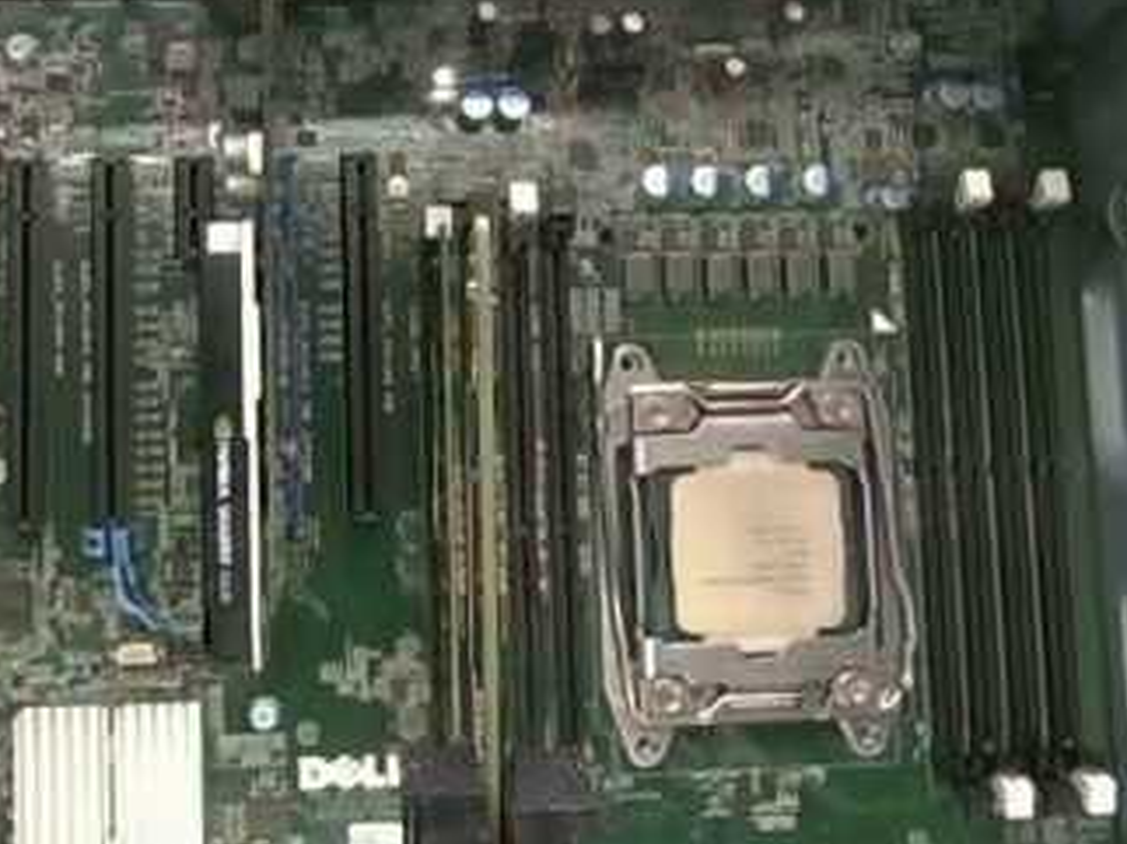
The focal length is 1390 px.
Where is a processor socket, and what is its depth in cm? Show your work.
Position in the image: (750, 544)
Endpoints: (745, 384), (761, 724)
Span in the image = √((761 − 745)² + (724 − 384)²) = 340 px
True span ≈ 8.3 cm
Depth = focal length × true span / span in the image = 1390 × 8.3 / 340 = 33.9 cm
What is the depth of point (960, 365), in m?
0.353
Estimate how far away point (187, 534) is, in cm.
33.8
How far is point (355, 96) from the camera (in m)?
0.354
